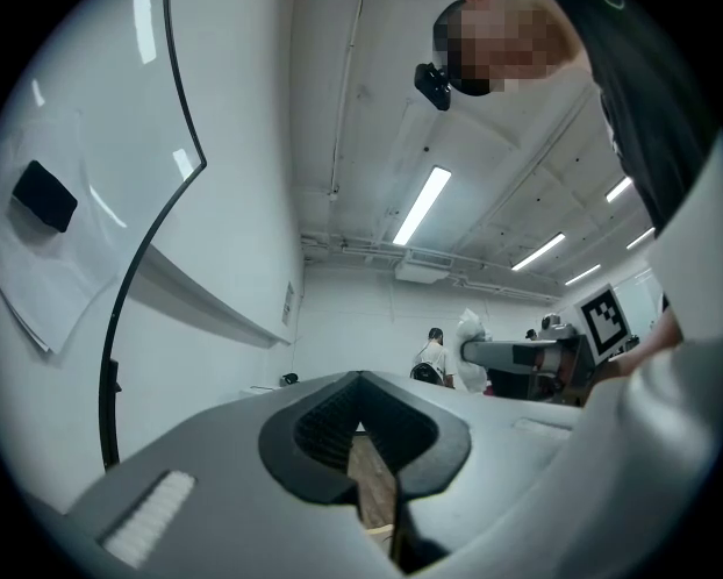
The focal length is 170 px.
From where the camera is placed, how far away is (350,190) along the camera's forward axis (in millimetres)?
2215

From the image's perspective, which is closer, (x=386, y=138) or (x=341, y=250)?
(x=386, y=138)

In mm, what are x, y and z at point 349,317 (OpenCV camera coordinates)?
(-223, 519, 3149)

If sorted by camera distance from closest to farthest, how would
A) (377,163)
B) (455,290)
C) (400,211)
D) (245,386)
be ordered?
(245,386) < (377,163) < (400,211) < (455,290)

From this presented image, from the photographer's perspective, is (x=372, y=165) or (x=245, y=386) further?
(x=372, y=165)

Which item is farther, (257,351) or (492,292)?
(492,292)

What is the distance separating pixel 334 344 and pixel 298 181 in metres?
2.487

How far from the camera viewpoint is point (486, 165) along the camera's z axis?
176.5 centimetres

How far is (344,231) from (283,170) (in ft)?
5.249

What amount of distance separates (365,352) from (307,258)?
2.078m

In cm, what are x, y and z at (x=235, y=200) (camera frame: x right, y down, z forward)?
(-71.2, -50.3, 80.5)

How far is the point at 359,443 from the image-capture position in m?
2.151

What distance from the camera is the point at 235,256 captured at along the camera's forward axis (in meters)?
0.909

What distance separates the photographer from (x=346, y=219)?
8.853 feet

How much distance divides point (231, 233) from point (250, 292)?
18.75 inches

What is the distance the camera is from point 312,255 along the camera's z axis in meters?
3.209

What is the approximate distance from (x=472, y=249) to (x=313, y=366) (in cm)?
401.3

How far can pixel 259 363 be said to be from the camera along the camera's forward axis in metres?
1.684

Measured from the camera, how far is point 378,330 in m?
3.155

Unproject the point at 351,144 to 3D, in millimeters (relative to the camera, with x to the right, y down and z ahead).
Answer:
(-115, -1645, 1658)

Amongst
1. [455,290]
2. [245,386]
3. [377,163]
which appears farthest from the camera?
[455,290]

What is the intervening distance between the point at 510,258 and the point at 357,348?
4.381m

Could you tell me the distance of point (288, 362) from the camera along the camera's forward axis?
255.3cm
